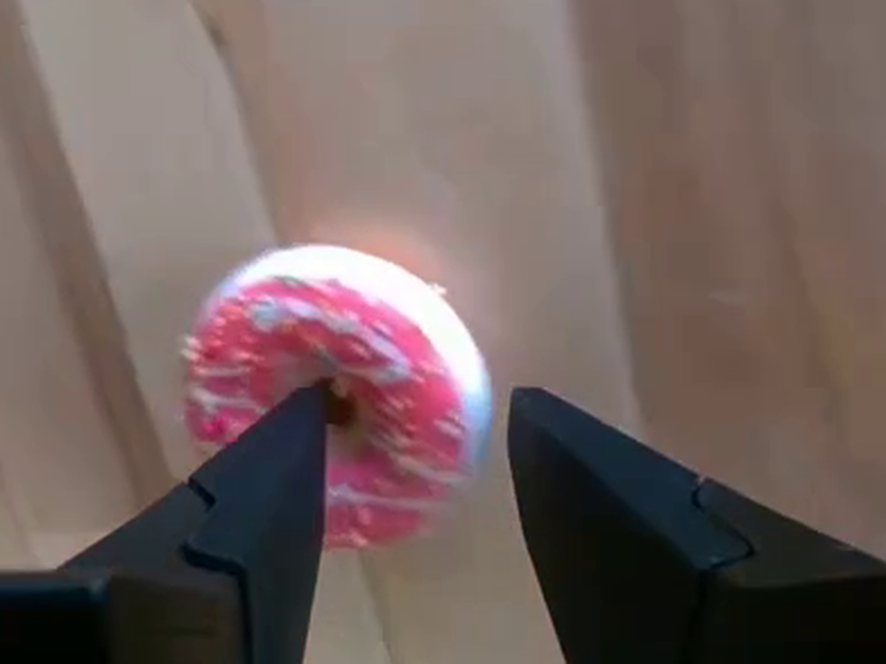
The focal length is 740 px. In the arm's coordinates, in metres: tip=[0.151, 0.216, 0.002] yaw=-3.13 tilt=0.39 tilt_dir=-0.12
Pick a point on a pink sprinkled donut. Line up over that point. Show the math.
Pink sprinkled donut: at (345, 406)
Where the gripper would land: (430, 415)
Gap right in the picture ≈ -0.013 m
Gap up in the picture ≈ 0.000 m
Picture right, in the arm's axes = (cos(yaw), sin(yaw)) = (cos(-3.13), sin(-3.13)) = (-1.000, -0.012)
Picture up, in the arm's axes = (-sin(yaw), cos(yaw)) = (0.012, -1.000)
Move = gap right × picture right + gap up × picture up = -0.013 × (-1.000, -0.012) + 0.000 × (0.012, -1.000) = (0.013, 0.000) m
Target = tip + move = (0.151, 0.216) + (0.013, 0.000) = (0.164, 0.216) m
Length of the move = √(0.013² + 0.000²) = 0.013 m
Lined up before moving (within 0.02 m)? 0.013 < 0.02, so yes
